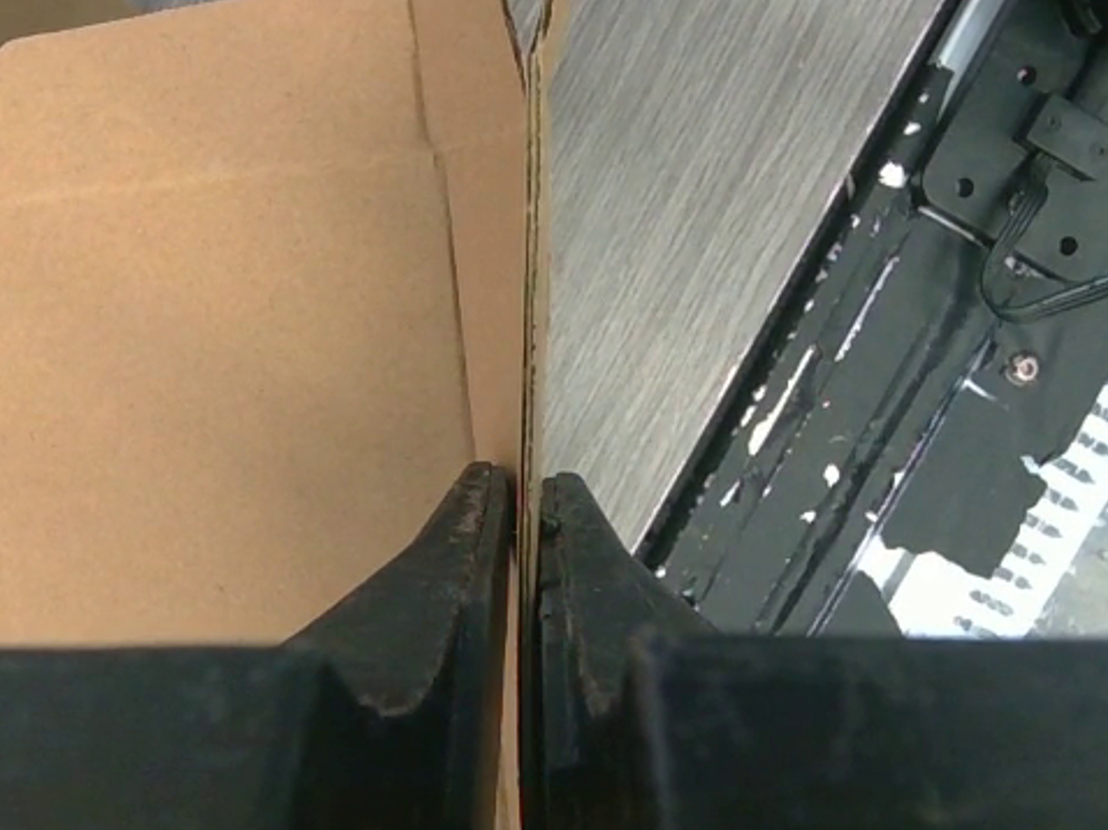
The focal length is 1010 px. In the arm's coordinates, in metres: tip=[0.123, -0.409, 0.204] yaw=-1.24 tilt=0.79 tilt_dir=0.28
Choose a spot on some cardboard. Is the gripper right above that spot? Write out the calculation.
Cardboard: at (195, 207)
Where the gripper would land: (499, 373)
Offset right in the image ~ -0.050 m
Offset up in the image ~ 0.042 m
Image right, in the arm's axes = (cos(yaw), sin(yaw)) = (cos(-1.24), sin(-1.24)) = (0.325, -0.946)
Image up, in the arm's axes = (-sin(yaw), cos(yaw)) = (0.946, 0.325)
Move = offset right * image right + offset up * image up = -0.050 * (0.325, -0.946) + 0.042 * (0.946, 0.325) = (0.023, 0.061) m
Target = tip + move = (0.123, -0.409) + (0.023, 0.061) = (0.146, -0.348) m
Distance to move = sqrt(0.023**2 + 0.061**2) = 0.065 m
Lined up (within 0.02 m)? 0.065 >= 0.02, so no
